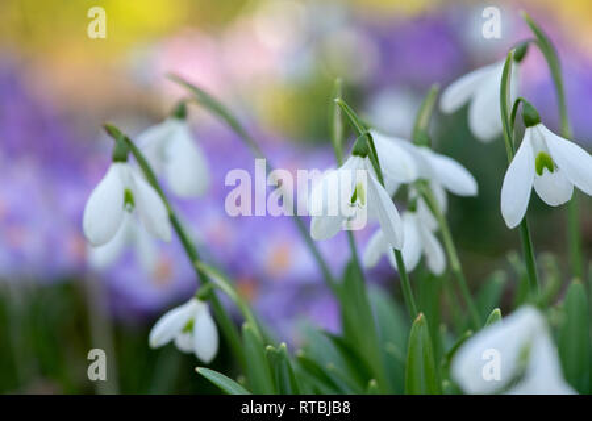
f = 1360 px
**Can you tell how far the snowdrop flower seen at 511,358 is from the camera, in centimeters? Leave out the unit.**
26.4

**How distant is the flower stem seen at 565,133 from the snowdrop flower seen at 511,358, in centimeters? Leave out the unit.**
15.0

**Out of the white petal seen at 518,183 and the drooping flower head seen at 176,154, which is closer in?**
white petal

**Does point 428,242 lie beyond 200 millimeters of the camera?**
yes

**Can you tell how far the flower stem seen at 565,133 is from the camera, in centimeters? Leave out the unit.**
40.0

